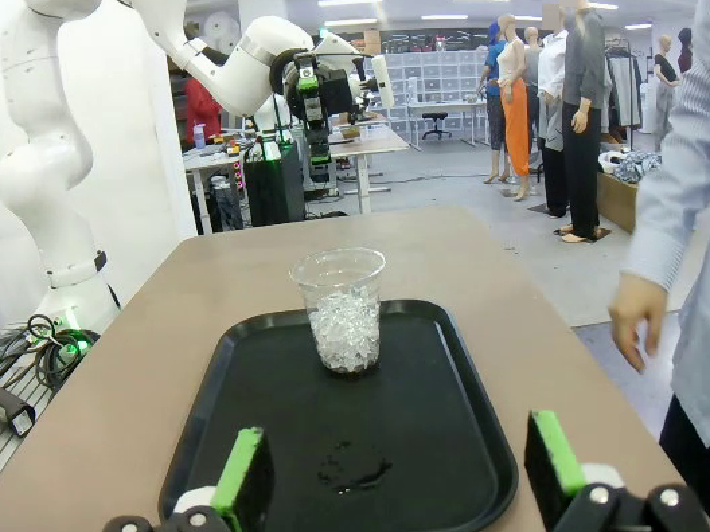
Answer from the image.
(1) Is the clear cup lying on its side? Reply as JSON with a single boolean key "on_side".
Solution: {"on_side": false}
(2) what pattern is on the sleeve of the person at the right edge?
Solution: thin blue and white stripes
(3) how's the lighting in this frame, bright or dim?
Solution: bright indoor lighting
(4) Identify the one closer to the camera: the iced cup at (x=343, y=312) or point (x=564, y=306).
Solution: From the camera's viewpoint, the closer of the iced cup at (x=343, y=312) and point (x=564, y=306) is the iced cup at (x=343, y=312).
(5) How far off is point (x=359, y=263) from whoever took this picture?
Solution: Measured from the camera, point (x=359, y=263) is 461 mm away.
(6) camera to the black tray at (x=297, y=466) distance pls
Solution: Seen from the camera, the black tray at (x=297, y=466) lies at a depth of 350 mm.
